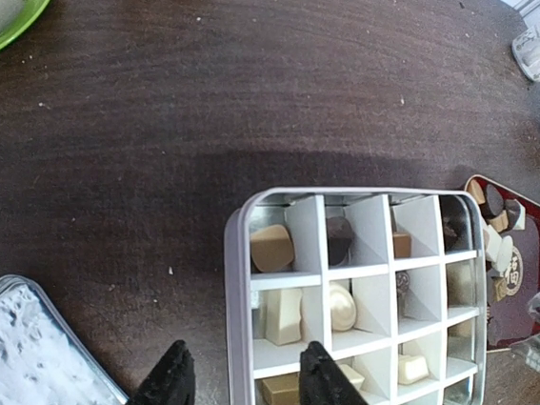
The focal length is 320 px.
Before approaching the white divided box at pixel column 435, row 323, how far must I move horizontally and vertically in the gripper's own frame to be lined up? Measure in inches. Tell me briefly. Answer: You'd move 4.9 inches right and 2.5 inches down.
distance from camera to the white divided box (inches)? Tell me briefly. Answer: Depth: 6.8 inches.
